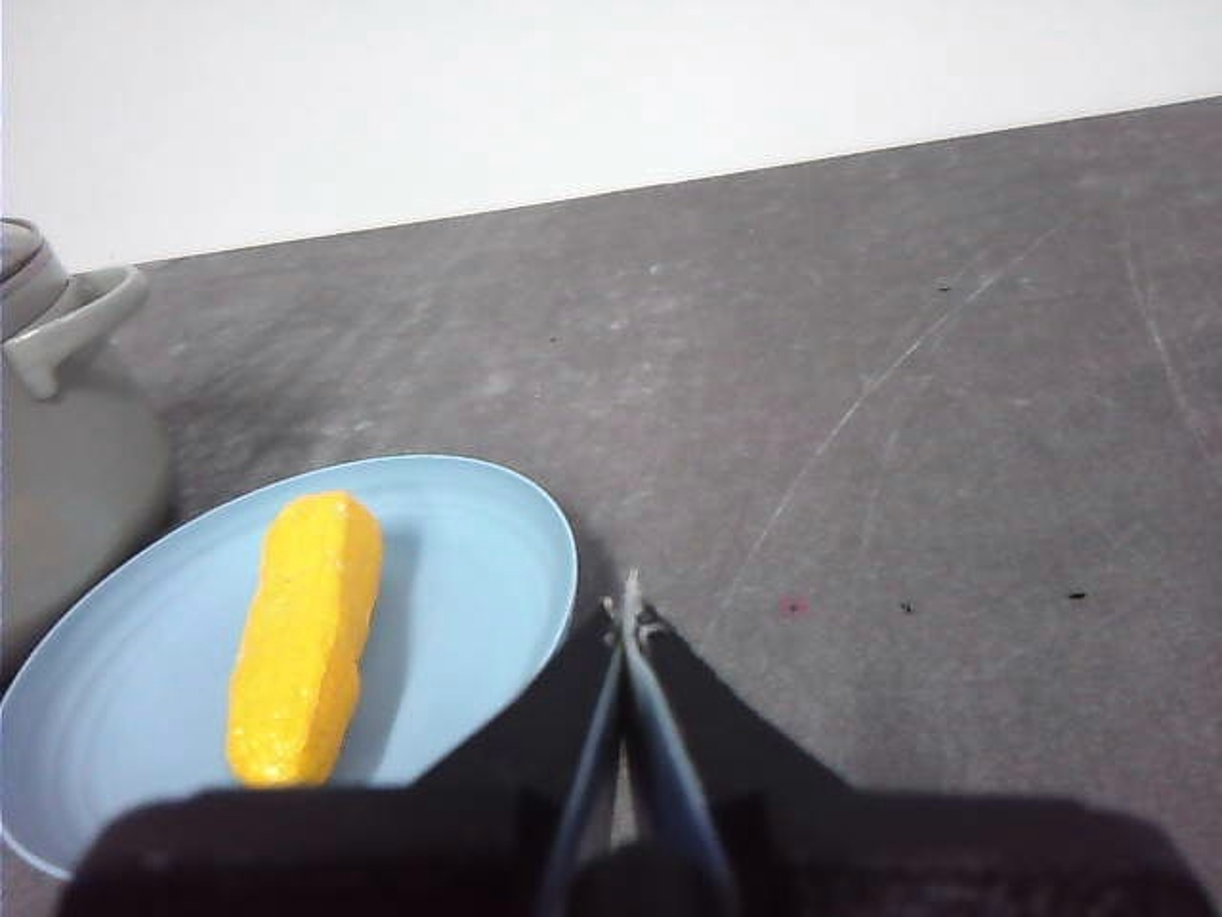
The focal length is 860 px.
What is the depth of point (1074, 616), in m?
0.27
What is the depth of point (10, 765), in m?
0.27
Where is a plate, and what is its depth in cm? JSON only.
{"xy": [478, 554], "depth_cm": 34.5}
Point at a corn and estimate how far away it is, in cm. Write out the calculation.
Position in the image: (302, 639)
Opposite edges: (244, 626), (361, 654)
Apparent size = √((361 − 244)² + (654 − 626)²) = 120 px
Real size ≈ 4.0 cm
Distance from the camera = focal length × real size / apparent size = 860 × 4.0 / 120 = 28.7 cm
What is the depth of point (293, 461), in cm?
44.8
